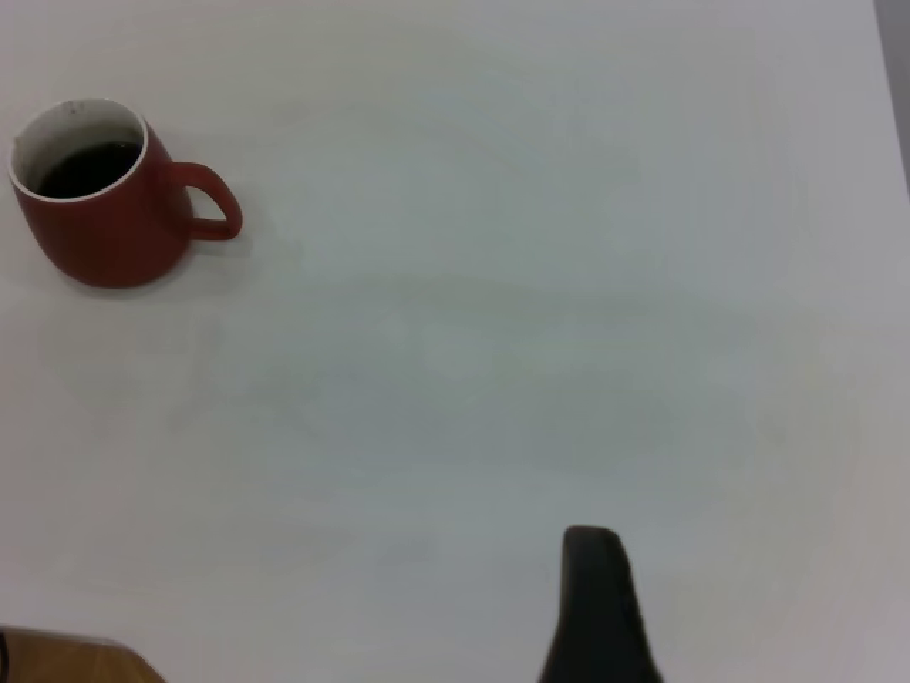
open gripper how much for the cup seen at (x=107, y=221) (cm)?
9
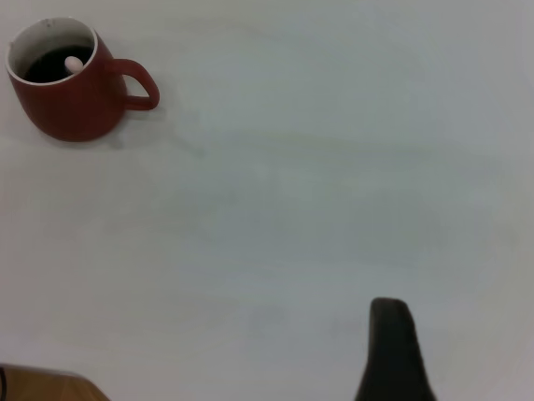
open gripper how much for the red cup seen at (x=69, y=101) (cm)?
9
